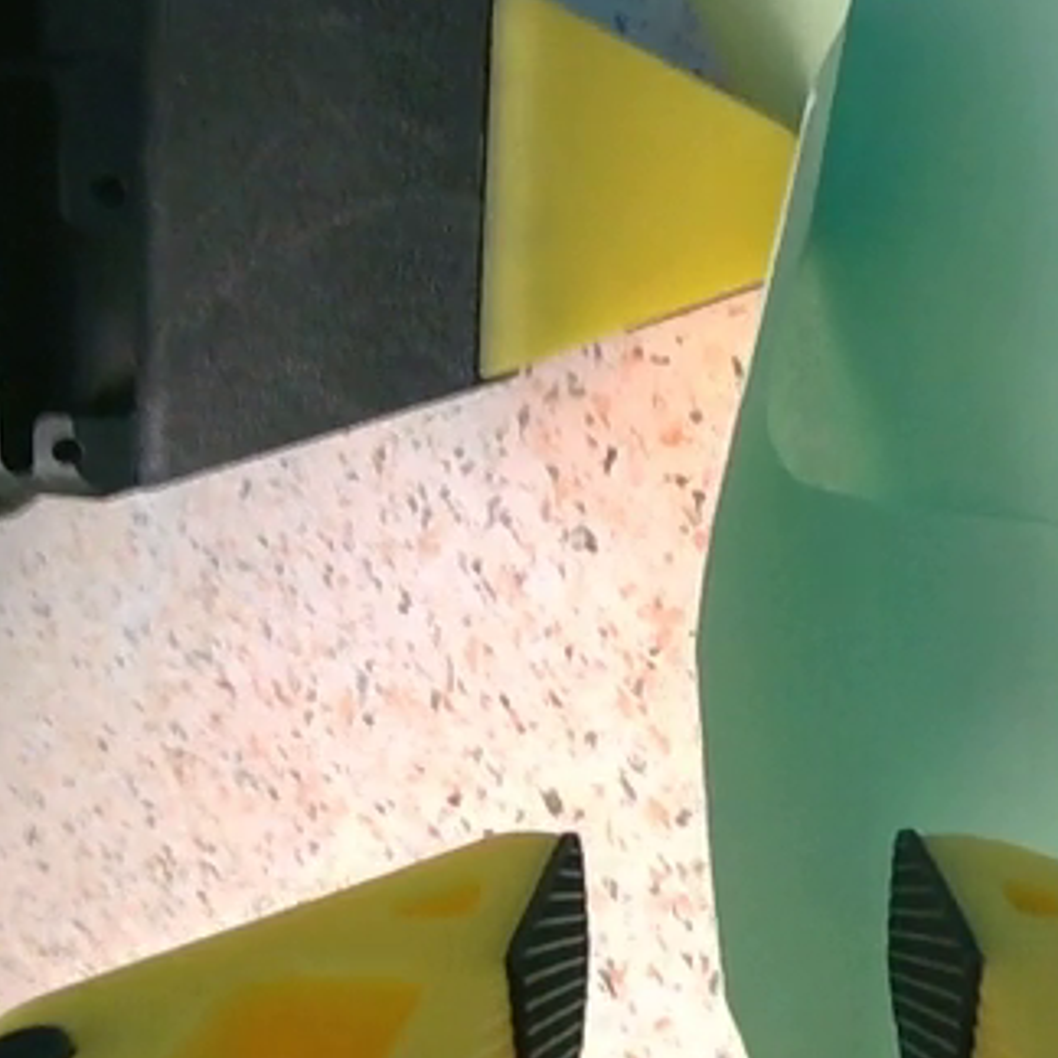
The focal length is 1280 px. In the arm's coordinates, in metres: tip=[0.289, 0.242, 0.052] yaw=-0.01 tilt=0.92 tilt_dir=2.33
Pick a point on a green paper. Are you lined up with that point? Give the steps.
Green paper: pixel (971, 488)
Going straight down, the gripper lands at: (1048, 818)
Gap right in the image ≈ -0.006 m
Gap up in the image ≈ 0.034 m
Image right, in the arm's axes = (cos(yaw), sin(yaw)) = (cos(-0.01), sin(-0.01)) = (1.000, -0.010)
Image up, in the arm's axes = (-sin(yaw), cos(yaw)) = (0.010, 1.000)
Move = gap right * image right + gap up * image up = -0.006 * (1.000, -0.010) + 0.034 * (0.010, 1.000) = (-0.006, 0.034) m
Goal = tip + move = (0.289, 0.242) + (-0.006, 0.034) = (0.283, 0.276) m
Length of the move = sqrt((-0.006)^2 + 0.034^2) = 0.035 m
Lined up (within 0.02 m)? 0.035 >= 0.02, so no
